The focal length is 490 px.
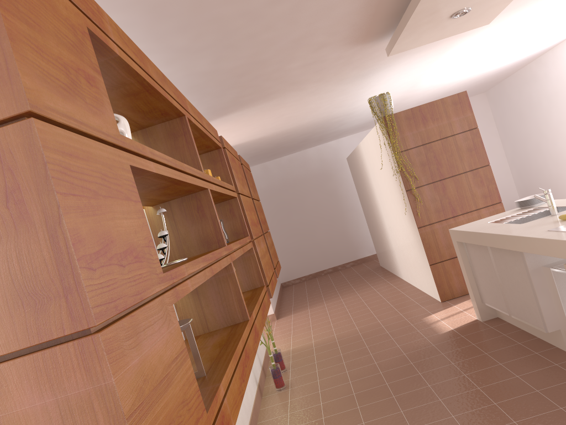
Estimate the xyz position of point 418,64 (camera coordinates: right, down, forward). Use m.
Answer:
(1.51, -1.65, 5.47)

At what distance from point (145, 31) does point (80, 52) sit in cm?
176

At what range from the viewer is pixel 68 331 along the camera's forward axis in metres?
0.74

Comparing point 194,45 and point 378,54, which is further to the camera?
point 378,54

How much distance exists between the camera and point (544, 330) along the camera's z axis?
9.91ft

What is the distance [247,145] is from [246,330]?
5.45 meters

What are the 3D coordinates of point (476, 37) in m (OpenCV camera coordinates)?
(2.02, -1.81, 5.10)

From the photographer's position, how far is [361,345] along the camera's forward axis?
444 cm

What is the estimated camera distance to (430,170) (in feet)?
16.5

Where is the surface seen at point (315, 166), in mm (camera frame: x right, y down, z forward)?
(646, -922, 9788)

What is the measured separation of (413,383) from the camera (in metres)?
3.26

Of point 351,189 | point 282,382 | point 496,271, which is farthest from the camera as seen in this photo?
point 351,189

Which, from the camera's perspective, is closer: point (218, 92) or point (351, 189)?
point (218, 92)

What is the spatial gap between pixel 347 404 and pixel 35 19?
9.90 ft

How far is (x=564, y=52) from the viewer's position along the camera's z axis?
6.92m

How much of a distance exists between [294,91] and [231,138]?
1.60 m

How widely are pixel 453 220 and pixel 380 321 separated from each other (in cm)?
128

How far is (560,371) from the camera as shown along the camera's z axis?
2.81m

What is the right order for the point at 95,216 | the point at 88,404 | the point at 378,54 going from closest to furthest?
the point at 88,404 < the point at 95,216 < the point at 378,54

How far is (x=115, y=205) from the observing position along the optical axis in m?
0.97

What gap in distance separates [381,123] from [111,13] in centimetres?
338

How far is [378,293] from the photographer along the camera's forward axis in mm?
6439

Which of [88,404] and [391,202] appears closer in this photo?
[88,404]
